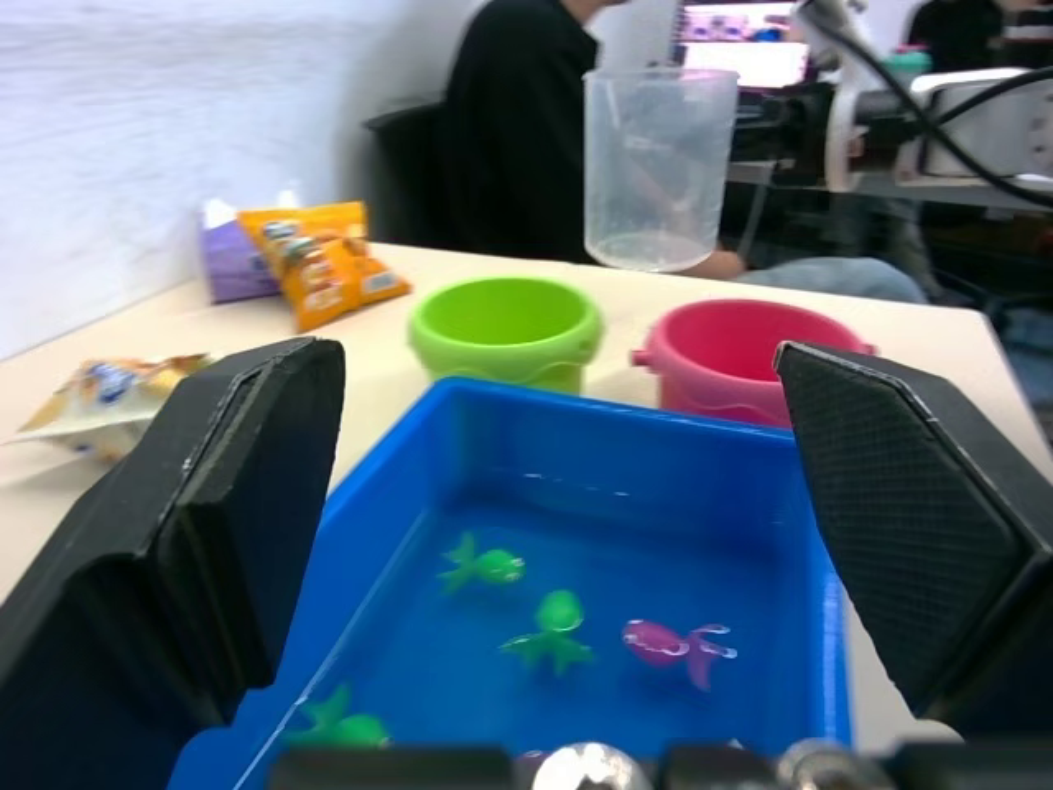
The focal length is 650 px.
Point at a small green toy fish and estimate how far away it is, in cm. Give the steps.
Pixel: (561, 616)
Edges: (535, 620), (583, 661)
Size in pixels = sqrt((583 - 535)^2 + (661 - 620)^2) = 63 px
True size ≈ 2.7 cm
Depth = focal length * true size / size in pixels = 650 * 2.7 / 63 = 27.9 cm
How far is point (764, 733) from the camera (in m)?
0.23
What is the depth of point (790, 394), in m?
0.10
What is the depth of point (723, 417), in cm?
31.7
